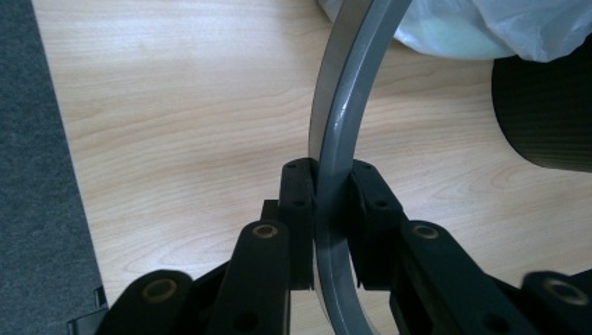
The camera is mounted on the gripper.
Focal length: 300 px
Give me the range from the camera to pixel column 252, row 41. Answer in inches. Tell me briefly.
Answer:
Looks like 10.6 in.
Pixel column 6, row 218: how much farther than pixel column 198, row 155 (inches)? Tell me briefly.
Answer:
Pixel column 6, row 218 sits 19.5 in further back.
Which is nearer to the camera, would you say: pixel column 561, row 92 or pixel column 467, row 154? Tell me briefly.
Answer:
pixel column 561, row 92
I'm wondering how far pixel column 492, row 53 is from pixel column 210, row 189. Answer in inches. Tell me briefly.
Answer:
About 10.5 in, straight-line.
